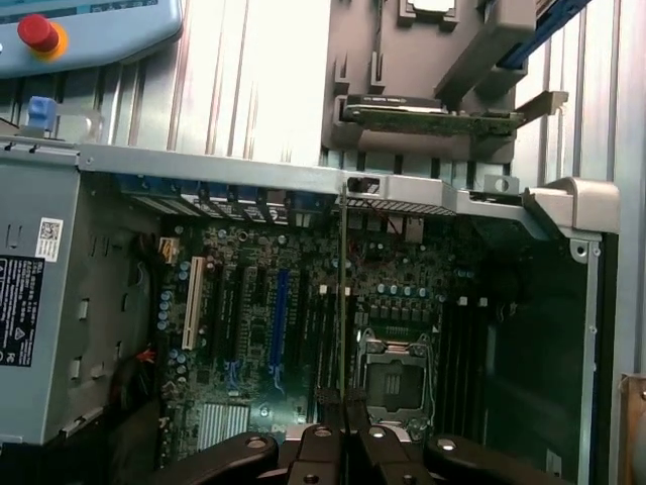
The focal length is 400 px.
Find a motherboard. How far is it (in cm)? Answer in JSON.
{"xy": [249, 333], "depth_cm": 38.3}
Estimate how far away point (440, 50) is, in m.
0.424
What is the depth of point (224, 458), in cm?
9.1
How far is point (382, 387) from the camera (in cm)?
38.4
